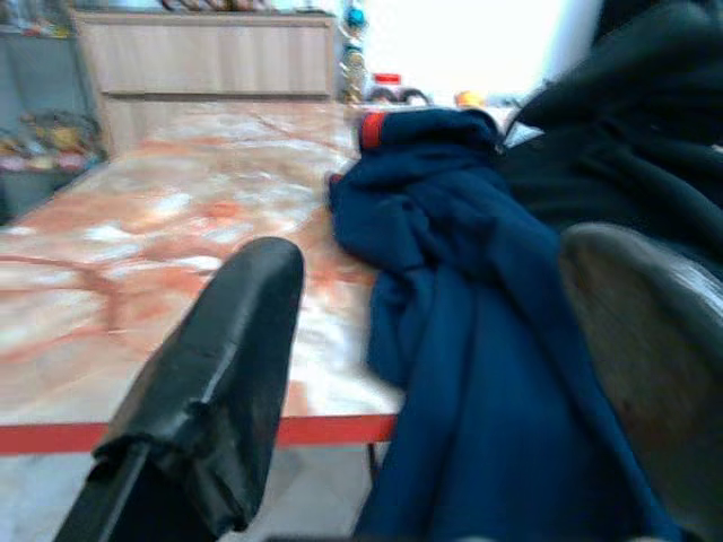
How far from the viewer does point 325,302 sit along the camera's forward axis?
286 mm

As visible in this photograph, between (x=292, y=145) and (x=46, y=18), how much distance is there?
1.038 metres

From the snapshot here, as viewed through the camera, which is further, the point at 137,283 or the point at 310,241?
the point at 310,241

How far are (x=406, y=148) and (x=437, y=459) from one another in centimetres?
26.2

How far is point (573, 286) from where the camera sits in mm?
94

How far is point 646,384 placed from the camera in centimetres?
7.5

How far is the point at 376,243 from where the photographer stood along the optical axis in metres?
0.305

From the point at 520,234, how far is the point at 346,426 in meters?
0.132

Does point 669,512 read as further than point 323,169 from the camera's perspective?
No

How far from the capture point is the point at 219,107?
2.922 ft

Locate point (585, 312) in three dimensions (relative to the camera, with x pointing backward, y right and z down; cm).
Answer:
(-9.1, 4.5, 0.9)

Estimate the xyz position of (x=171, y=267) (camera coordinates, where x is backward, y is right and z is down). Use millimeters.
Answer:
(-325, -137, 1)

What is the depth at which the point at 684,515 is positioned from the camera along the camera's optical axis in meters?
0.066

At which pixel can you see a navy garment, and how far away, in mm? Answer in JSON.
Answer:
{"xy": [453, 281], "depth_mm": 260}

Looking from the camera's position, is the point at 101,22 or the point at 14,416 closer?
the point at 14,416

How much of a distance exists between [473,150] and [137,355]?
0.289 meters

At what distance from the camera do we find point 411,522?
18.0 centimetres

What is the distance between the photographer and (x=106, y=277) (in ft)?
1.013
